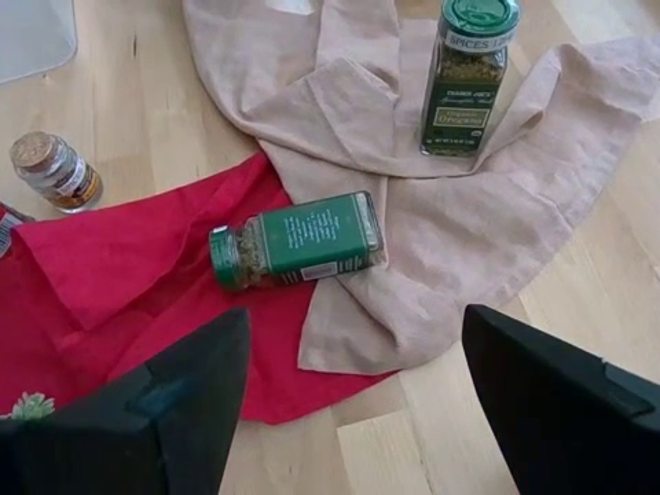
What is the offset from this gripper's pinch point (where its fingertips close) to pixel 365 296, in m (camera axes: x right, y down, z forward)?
(0.015, 0.013, 0.186)

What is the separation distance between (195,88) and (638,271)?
37.8cm

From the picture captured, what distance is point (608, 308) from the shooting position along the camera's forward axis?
12.02 inches

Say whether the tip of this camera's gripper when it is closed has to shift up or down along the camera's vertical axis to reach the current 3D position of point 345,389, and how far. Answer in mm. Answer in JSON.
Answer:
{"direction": "down", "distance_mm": 73}

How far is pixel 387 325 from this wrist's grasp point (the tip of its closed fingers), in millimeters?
178

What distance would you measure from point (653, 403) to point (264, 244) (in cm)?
24.0

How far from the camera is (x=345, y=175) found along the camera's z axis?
0.328 meters

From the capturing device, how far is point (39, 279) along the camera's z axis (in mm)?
293

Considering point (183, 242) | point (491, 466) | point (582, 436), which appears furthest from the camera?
point (183, 242)

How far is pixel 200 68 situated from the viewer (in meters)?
0.393

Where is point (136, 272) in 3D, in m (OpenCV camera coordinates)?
(-0.130, 0.017, 0.299)

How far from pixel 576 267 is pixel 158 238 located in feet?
0.965

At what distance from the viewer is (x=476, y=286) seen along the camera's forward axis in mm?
301

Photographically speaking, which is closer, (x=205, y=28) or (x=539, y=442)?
(x=539, y=442)

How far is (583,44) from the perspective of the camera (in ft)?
1.178

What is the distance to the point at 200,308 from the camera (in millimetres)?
301

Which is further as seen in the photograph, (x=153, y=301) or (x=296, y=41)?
(x=296, y=41)

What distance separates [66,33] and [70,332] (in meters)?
0.295

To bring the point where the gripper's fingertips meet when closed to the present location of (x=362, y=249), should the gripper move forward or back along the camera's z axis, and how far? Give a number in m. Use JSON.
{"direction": "forward", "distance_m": 0.172}

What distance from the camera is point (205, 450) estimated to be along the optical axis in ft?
0.242

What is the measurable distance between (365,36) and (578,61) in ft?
0.562

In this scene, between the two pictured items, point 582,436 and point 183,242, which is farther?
point 183,242

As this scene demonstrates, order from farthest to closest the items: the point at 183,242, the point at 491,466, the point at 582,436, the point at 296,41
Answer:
the point at 296,41 > the point at 183,242 > the point at 491,466 > the point at 582,436

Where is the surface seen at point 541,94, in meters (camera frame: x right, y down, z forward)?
(0.157, -0.114, 0.337)

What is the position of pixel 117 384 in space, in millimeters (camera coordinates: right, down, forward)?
(-32, 21, 66)

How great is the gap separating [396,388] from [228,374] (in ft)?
0.746

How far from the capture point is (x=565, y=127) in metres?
0.354
